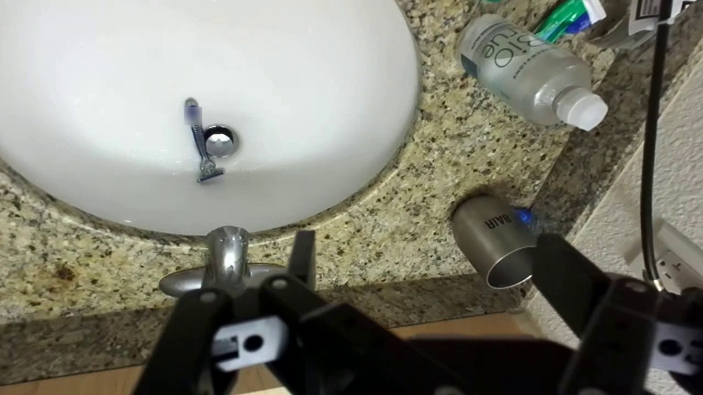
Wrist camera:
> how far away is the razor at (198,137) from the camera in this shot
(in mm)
422 millimeters
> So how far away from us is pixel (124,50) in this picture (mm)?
355 millimeters
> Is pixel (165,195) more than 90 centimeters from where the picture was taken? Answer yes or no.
no
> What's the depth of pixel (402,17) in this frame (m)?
0.394 meters
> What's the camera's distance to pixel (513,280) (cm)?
53.5 centimeters
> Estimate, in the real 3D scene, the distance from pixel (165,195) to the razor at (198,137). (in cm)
8.3 centimeters
